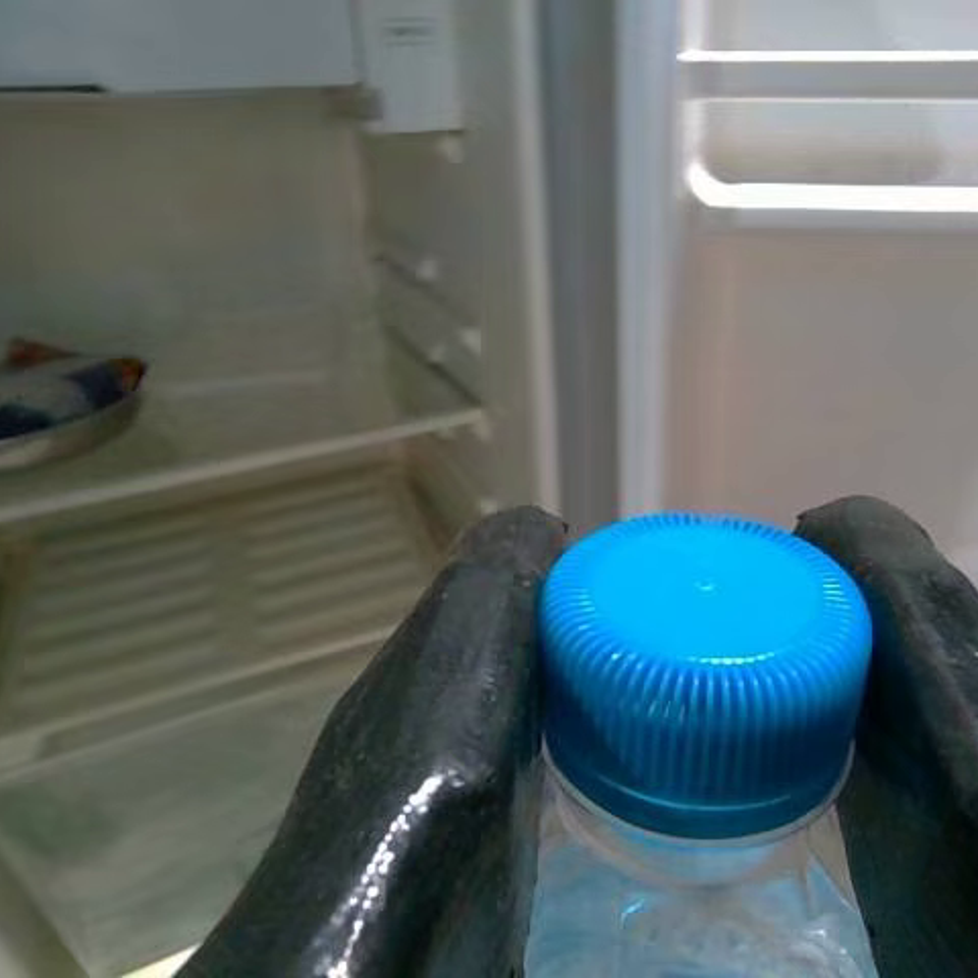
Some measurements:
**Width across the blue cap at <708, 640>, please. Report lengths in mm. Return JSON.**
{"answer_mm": 28}

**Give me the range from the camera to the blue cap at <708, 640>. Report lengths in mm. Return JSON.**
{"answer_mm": 68}

